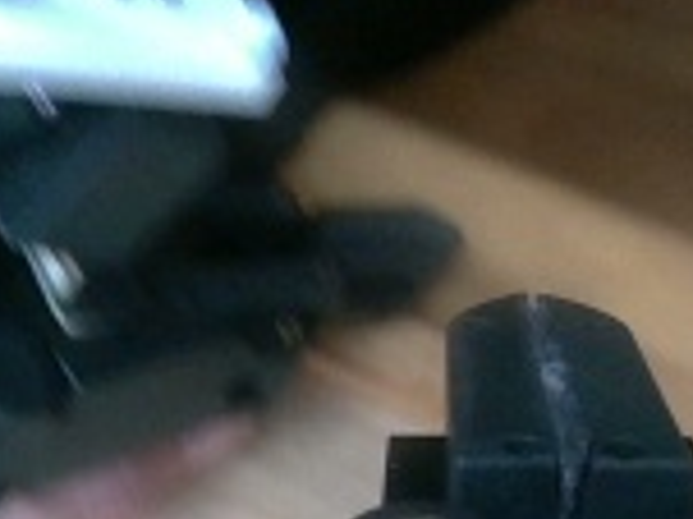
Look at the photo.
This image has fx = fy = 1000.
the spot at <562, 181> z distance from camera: 26.8 cm
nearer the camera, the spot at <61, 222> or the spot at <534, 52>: the spot at <61, 222>
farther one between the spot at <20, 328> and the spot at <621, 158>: the spot at <621, 158>
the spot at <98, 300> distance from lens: 15.5 cm
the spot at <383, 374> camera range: 23.8 cm
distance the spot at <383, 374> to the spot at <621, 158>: 9.2 cm
